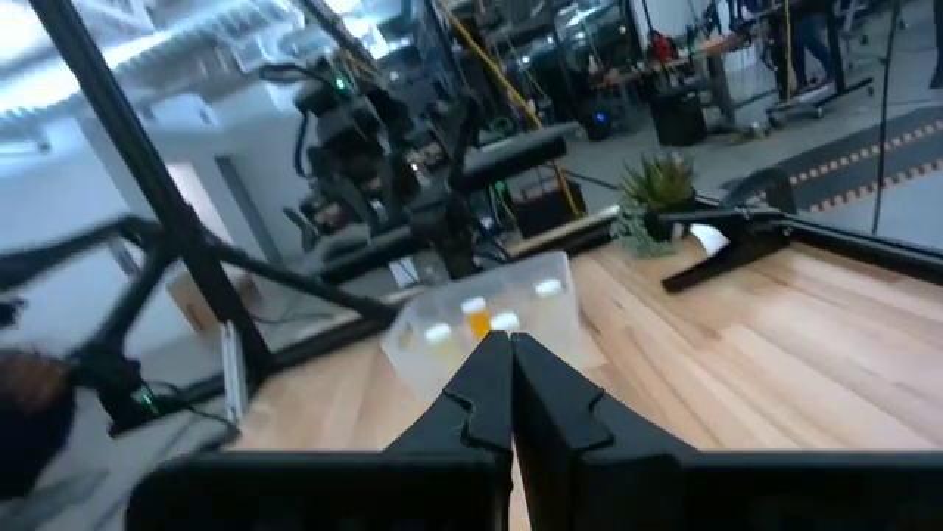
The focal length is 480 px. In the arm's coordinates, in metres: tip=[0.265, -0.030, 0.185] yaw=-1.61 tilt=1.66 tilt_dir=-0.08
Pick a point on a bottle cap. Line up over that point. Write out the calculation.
Bottle cap: at (548, 288)
Where the gripper would land: below the picture
Error right in the picture ≈ 0.033 m
Error up in the picture ≈ 0.368 m
Picture right, in the arm's axes = (cos(yaw), sin(yaw)) = (cos(-1.61), sin(-1.61)) = (-0.039, -0.999)
Picture up, in the arm's axes = (-sin(yaw), cos(yaw)) = (0.999, -0.039)
Move = error right × picture right + error up × picture up = 0.033 × (-0.039, -0.999) + 0.368 × (0.999, -0.039) = (0.366, -0.047) m
New position = tip + move = (0.265, -0.030) + (0.366, -0.047) = (0.631, -0.077) m
Distance to move = √(0.366² + (-0.047)²) = 0.369 m
Lined up before moving (within 0.02 m)? 0.369 ≥ 0.02, so no
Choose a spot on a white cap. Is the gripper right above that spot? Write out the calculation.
White cap: at (473, 304)
Where the gripper would land: below the picture
Error right in the picture ≈ -0.050 m
Error up in the picture ≈ 0.406 m
Picture right, in the arm's axes = (cos(yaw), sin(yaw)) = (cos(-1.61), sin(-1.61)) = (-0.039, -0.999)
Picture up, in the arm's axes = (-sin(yaw), cos(yaw)) = (0.999, -0.039)
Move = error right × picture right + error up × picture up = -0.050 × (-0.039, -0.999) + 0.406 × (0.999, -0.039) = (0.408, 0.034) m
New position = tip + move = (0.265, -0.030) + (0.408, 0.034) = (0.673, 0.004) m
Distance to move = √(0.408² + 0.034²) = 0.409 m
Lined up (within 0.02 m)? 0.409 ≥ 0.02, so no
